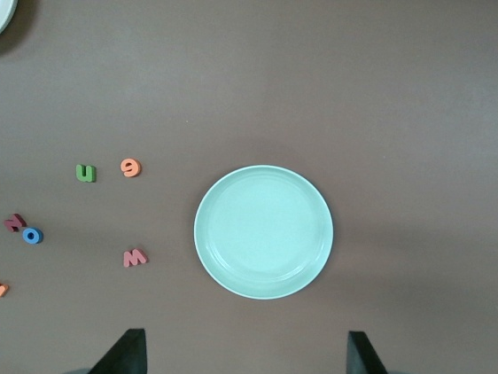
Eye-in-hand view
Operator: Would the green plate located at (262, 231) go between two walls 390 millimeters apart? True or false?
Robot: true
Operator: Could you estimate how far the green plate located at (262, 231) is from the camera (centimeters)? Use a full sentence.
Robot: From the lens, the green plate located at (262, 231) is about 51.0 centimeters away.
